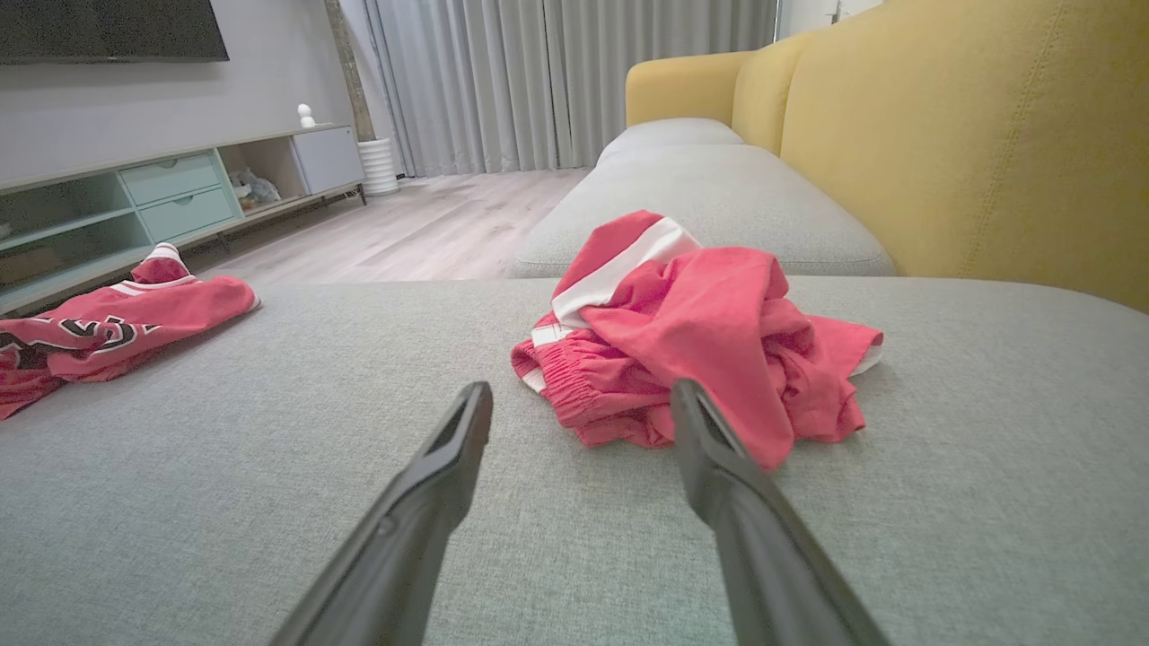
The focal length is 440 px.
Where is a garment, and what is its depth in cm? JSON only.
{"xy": [671, 310], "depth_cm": 20.0}
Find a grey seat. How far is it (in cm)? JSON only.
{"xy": [197, 472], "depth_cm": 24.6}
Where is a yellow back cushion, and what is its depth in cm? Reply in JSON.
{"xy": [967, 119], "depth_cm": 48.6}
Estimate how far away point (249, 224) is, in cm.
254.9
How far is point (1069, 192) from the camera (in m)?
0.432
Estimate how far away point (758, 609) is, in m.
0.061
